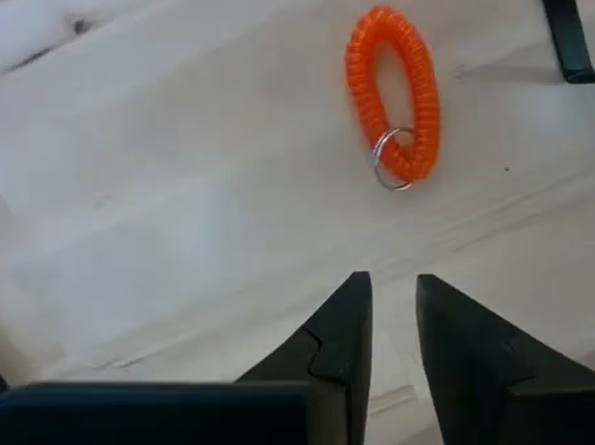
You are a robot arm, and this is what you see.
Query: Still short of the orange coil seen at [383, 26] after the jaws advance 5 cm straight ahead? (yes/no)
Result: yes
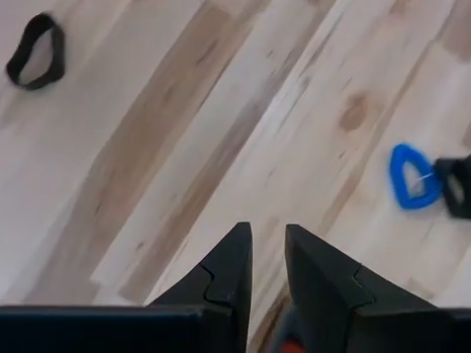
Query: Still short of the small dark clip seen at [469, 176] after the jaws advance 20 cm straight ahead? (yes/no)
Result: no
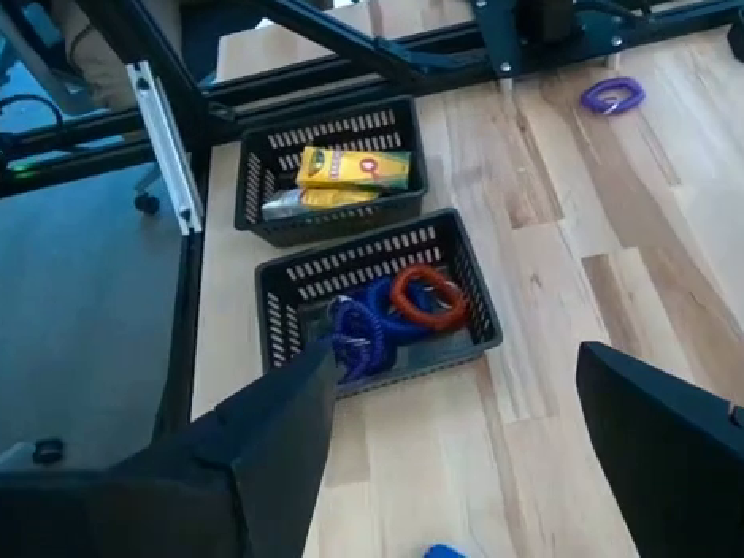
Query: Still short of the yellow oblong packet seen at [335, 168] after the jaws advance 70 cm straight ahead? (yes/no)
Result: no
